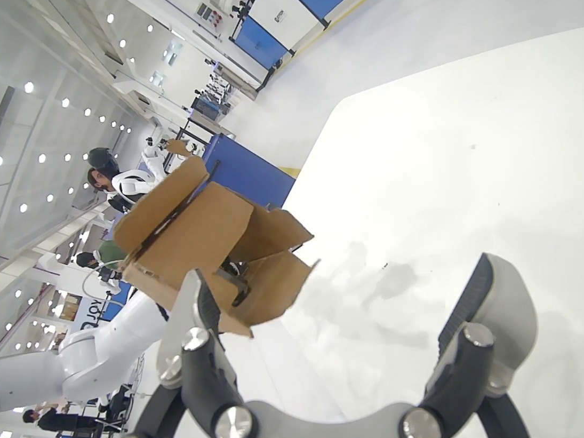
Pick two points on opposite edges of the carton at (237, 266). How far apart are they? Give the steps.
True size: about 12.2 cm
Endpoints: (136, 204), (293, 301)
Size in pixels = sqrt((293 - 136)^2 + (301 - 204)^2) = 185 px
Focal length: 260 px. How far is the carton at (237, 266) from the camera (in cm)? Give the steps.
Distance = focal length * true size / size in pixels = 260 * 12.2 / 185 = 17.1 cm
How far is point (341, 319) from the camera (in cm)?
41.1
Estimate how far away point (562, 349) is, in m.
0.210
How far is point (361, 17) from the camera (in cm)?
276.7
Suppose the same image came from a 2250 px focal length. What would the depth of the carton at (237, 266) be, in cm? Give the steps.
Distance = focal length * true size / size in pixels = 2250 * 12.2 / 185 = 148.4 cm
